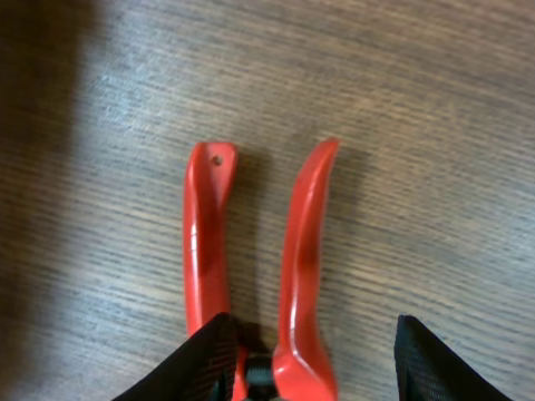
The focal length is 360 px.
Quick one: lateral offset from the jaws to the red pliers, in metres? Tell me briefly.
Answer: 0.004 m to the left, approximately.
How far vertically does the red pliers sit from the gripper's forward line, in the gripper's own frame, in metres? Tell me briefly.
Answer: It's 0.035 m down.
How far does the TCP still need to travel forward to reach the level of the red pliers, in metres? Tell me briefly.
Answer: 0.014 m forward.
